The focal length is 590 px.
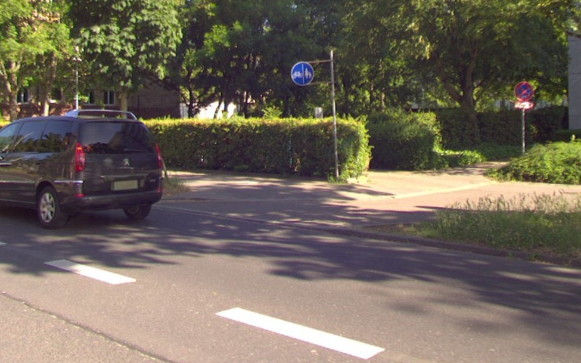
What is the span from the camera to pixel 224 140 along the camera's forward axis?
18.1 m

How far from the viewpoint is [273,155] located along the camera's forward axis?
55.0 feet

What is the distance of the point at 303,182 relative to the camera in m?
16.0

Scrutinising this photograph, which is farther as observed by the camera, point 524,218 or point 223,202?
point 223,202

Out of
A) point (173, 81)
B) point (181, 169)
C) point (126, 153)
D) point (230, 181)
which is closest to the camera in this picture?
point (126, 153)

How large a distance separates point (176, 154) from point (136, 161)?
0.72m

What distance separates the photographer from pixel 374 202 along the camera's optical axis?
42.6 ft

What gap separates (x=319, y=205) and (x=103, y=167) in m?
5.50

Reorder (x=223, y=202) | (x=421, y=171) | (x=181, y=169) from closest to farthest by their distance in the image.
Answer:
1. (x=181, y=169)
2. (x=223, y=202)
3. (x=421, y=171)

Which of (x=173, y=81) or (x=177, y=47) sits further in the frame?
(x=173, y=81)

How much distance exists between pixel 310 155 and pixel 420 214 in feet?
17.8

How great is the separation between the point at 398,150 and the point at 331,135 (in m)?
5.34

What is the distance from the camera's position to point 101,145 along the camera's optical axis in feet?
27.1

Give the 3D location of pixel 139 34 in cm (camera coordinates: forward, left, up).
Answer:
(1348, 351, 331)

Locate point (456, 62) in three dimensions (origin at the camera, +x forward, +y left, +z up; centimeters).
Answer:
(3262, -920, 637)

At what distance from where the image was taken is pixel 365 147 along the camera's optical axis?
16.2m

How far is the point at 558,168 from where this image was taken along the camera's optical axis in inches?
695

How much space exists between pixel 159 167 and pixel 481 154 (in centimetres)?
1873

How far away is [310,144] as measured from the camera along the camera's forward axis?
622 inches

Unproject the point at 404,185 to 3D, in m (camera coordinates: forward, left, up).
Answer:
(16.56, -3.12, -0.09)

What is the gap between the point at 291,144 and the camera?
53.5 feet

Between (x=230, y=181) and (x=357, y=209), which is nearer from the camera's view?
(x=357, y=209)

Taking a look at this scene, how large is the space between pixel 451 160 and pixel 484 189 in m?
5.48
